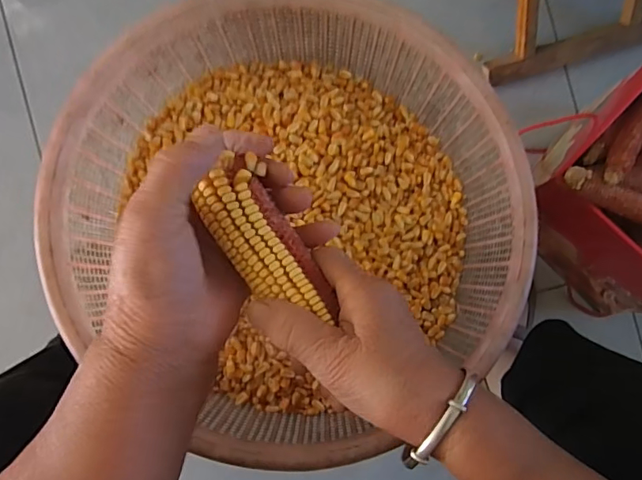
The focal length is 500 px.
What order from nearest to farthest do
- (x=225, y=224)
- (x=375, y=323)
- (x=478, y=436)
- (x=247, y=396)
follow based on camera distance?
(x=478, y=436) → (x=375, y=323) → (x=225, y=224) → (x=247, y=396)

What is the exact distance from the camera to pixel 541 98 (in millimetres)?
754

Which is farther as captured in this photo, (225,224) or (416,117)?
(416,117)

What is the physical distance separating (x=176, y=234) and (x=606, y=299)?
62.9 centimetres

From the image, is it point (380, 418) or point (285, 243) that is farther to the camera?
point (285, 243)

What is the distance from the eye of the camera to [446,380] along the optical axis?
0.796ft

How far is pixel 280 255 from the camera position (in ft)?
0.916

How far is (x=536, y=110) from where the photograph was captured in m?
0.749

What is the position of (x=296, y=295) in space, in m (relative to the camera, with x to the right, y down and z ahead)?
(-0.012, 0.032, 0.278)

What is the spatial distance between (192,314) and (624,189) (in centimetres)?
45.7

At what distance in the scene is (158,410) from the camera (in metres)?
0.259

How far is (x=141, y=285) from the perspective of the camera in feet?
0.818

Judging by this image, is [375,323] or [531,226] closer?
[375,323]

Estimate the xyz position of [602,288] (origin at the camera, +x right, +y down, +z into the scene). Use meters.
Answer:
(0.397, 0.068, 0.655)

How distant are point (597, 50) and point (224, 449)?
0.769 metres

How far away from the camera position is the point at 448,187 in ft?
1.518

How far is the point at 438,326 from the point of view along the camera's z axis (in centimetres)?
43.7

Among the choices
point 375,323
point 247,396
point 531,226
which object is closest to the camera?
point 375,323

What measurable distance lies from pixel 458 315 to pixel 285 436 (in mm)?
182

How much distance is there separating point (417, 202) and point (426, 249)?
0.145ft

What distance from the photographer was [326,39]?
1.471 ft

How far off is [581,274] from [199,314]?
60.7 cm

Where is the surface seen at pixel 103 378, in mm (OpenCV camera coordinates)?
(-103, 68, 249)
